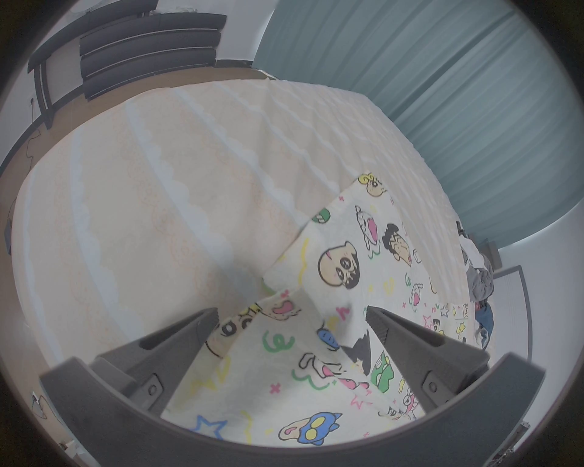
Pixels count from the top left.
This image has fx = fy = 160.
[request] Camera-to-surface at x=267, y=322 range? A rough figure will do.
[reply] 0.09 m
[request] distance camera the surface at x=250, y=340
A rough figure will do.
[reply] 0.08 m
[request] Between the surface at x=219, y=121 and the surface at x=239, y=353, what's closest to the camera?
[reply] the surface at x=239, y=353
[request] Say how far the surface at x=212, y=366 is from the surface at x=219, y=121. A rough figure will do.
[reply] 0.23 m
